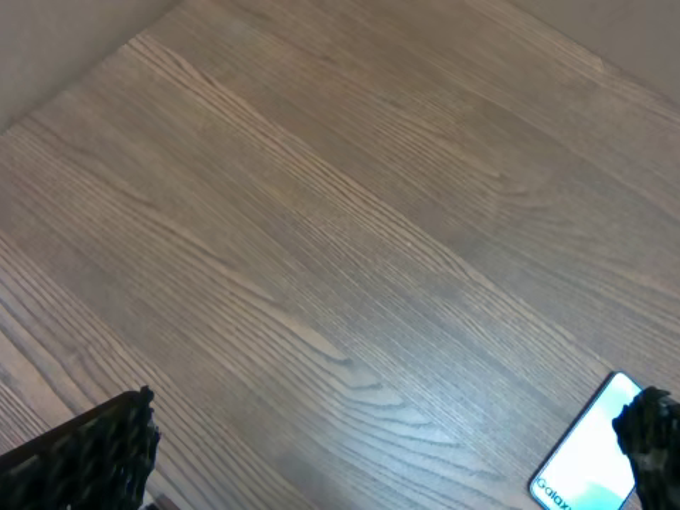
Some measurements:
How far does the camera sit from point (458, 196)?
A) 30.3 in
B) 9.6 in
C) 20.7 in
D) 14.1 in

C

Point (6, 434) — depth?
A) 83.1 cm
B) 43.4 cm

B

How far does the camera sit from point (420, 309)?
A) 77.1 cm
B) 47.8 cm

B

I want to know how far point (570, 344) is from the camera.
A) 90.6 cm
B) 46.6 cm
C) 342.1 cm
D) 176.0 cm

B

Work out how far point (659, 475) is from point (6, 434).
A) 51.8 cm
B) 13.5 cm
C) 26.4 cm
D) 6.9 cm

A

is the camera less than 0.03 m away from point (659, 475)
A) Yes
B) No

B

